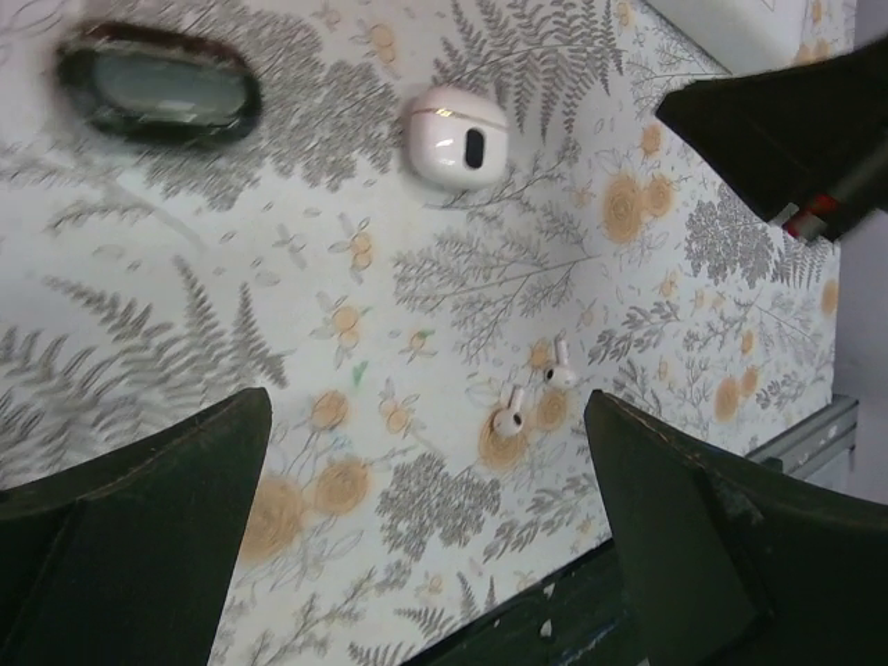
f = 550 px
Query: Still short of the earbud seen at column 507, row 422 after the jaws advance 130 millimetres straight ahead? Answer yes or no.
Result: No.
Query: The white charging case seen at column 458, row 132: how far in front of the fingers, along the direction the hand points?
Result: 154 millimetres.
Query: Lateral offset direction of the earbud seen at column 507, row 422 relative to the TCP: left or right?
Result: Right.
Query: Find the left/right offset of the white charging case seen at column 458, row 132 relative to the tips of the gripper.
Result: Right 12 millimetres.
